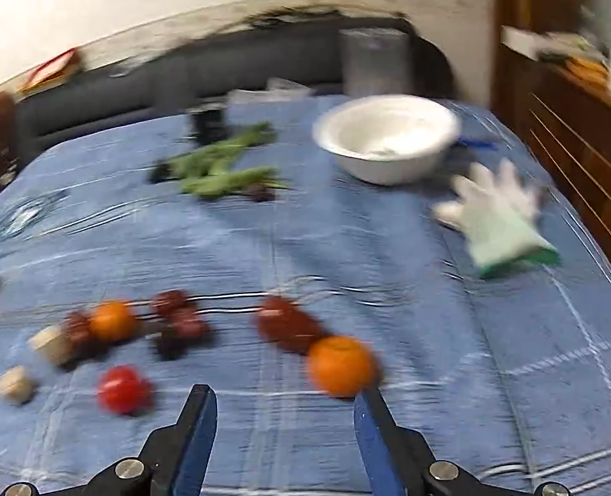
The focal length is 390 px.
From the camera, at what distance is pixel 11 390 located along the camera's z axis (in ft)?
0.666

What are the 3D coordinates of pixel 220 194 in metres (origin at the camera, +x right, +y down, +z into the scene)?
(-0.091, -0.058, 0.407)

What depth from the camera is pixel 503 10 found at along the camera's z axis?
3.240 ft

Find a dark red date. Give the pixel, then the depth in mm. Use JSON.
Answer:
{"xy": [288, 326], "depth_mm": 228}

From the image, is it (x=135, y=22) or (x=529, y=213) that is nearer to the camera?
(x=529, y=213)

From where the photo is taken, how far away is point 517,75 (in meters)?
0.963

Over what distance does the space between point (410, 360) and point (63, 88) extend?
1.733 metres

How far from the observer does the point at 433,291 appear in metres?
0.253

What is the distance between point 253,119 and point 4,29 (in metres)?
1.831

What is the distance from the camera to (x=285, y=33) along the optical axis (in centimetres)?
123.2

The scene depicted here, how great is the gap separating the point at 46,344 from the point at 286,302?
175 millimetres

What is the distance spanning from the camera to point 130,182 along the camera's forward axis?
0.481 m

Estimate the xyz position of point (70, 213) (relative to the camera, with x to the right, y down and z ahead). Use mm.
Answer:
(-301, -52, 433)

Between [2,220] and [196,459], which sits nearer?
[196,459]

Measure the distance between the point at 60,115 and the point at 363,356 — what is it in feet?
5.492

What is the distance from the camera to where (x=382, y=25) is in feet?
3.887

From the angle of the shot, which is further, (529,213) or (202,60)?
(202,60)

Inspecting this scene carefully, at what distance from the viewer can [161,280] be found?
0.305 m
